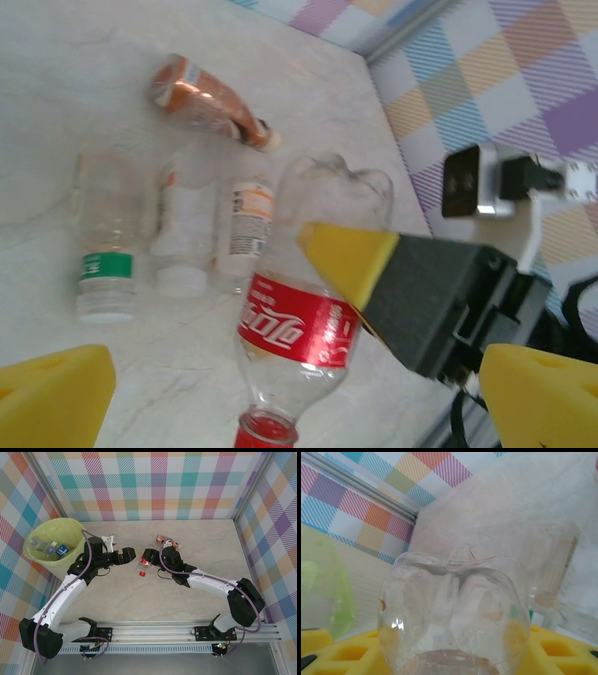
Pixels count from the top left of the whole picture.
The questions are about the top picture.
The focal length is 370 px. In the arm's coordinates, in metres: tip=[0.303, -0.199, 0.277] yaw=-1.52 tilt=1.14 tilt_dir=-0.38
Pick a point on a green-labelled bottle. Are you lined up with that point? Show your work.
Green-labelled bottle: pixel (103, 233)
Where the gripper would land if lowered straight down: (53, 410)
Gap right in the image ≈ -0.003 m
Gap up in the image ≈ 0.135 m
Image right, in the arm's axes = (cos(yaw), sin(yaw)) = (cos(-1.52), sin(-1.52)) = (0.051, -0.999)
Image up, in the arm's axes = (-sin(yaw), cos(yaw)) = (0.999, 0.051)
Move = gap right * image right + gap up * image up = -0.003 * (0.051, -0.999) + 0.135 * (0.999, 0.051) = (0.135, 0.010) m
Target = tip + move = (0.303, -0.199) + (0.135, 0.010) = (0.438, -0.189) m
Distance to move = sqrt(0.135^2 + 0.010^2) = 0.135 m
Lined up (within 0.02 m)? 0.135 >= 0.02, so no
